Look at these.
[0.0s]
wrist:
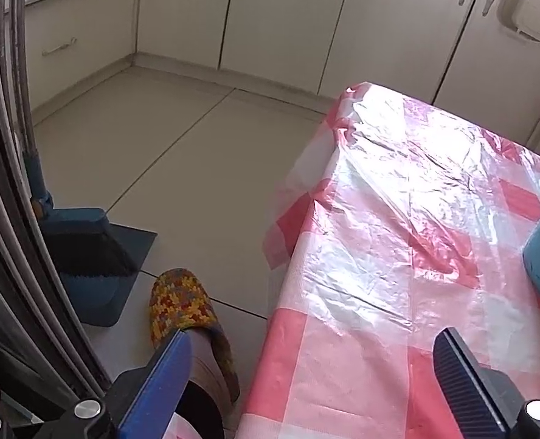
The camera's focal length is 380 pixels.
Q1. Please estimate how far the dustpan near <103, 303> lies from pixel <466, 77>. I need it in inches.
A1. 45.1 inches.

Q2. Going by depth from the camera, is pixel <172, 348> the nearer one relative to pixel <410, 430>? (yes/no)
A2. Yes.

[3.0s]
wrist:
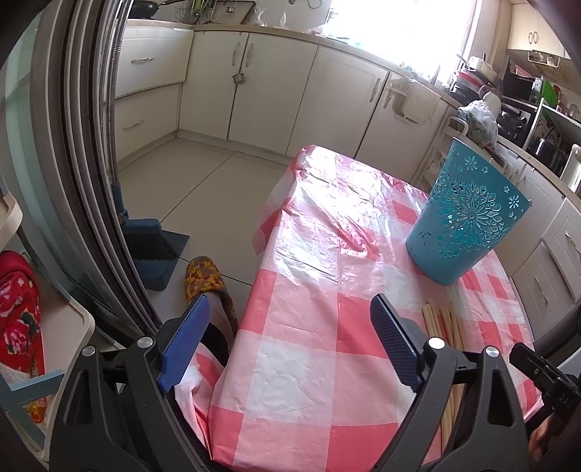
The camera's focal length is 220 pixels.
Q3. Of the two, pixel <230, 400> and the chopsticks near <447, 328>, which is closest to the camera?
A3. Pixel <230, 400>.

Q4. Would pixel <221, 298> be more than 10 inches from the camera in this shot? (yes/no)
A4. Yes.

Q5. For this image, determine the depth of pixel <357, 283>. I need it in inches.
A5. 7.9 inches.

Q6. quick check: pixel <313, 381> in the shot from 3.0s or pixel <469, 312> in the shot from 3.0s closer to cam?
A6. Pixel <313, 381> in the shot from 3.0s.

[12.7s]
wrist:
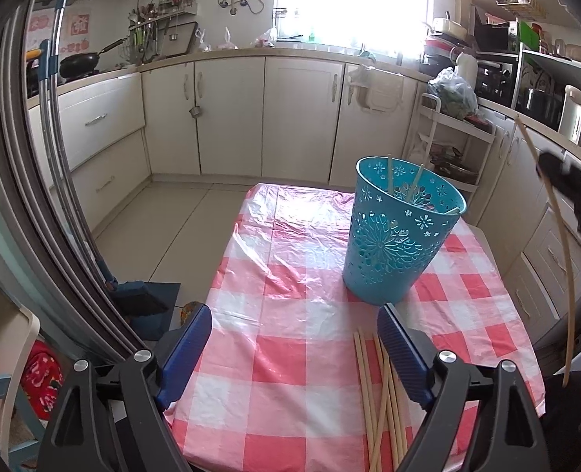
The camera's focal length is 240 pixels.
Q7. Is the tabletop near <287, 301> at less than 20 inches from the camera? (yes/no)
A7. Yes.

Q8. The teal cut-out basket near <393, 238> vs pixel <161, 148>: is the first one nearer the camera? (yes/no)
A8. Yes.

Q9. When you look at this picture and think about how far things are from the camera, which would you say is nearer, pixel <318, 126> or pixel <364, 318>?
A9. Pixel <364, 318>.

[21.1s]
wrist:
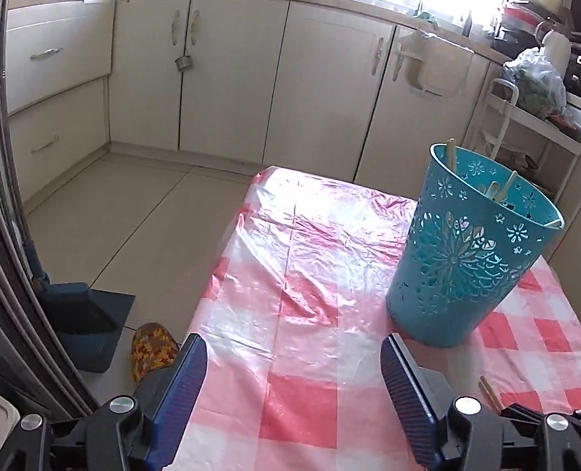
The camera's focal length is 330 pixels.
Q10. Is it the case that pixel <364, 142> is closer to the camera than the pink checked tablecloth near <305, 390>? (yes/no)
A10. No.

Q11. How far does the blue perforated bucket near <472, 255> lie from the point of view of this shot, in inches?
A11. 8.6 inches.

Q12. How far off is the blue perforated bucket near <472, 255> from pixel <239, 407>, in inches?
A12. 7.9 inches.

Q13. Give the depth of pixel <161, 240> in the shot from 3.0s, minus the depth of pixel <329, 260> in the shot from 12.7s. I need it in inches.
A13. 3.6 inches.

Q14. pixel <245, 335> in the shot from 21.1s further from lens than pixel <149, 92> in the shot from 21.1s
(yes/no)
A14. No.

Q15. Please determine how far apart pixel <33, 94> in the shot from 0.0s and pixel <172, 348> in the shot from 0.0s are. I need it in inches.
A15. 44.5 inches.

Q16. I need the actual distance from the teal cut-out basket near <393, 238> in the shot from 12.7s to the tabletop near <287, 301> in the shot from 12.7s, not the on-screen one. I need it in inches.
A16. 5.9 inches.

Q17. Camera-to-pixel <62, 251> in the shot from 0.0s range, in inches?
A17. 19.4 inches.

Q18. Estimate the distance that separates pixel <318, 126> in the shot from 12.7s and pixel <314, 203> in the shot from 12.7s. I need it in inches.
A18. 31.6 inches.

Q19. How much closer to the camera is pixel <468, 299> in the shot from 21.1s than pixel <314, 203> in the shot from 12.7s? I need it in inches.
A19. 9.2 inches.

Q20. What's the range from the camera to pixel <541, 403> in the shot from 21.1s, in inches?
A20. 9.1 inches.

